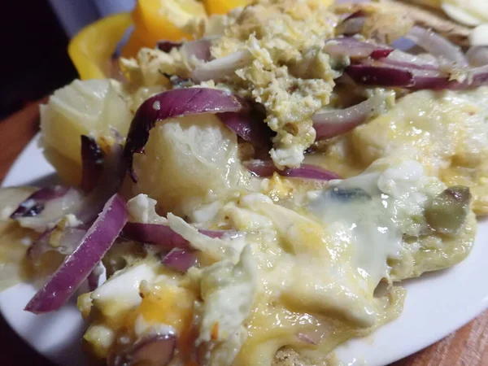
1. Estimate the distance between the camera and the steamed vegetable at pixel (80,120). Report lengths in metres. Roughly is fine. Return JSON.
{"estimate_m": 0.27}
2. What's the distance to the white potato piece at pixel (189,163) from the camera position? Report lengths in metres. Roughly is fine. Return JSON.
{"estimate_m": 0.22}
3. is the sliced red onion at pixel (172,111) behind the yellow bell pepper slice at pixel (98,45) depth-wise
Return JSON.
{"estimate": false}
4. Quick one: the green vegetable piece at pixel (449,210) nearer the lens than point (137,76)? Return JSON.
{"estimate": true}
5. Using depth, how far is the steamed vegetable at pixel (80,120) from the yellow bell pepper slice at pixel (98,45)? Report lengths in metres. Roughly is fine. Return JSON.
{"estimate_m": 0.10}
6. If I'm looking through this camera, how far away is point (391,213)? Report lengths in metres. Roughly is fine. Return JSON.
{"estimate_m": 0.21}
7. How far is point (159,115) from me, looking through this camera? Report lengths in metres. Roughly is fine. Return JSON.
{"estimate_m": 0.23}
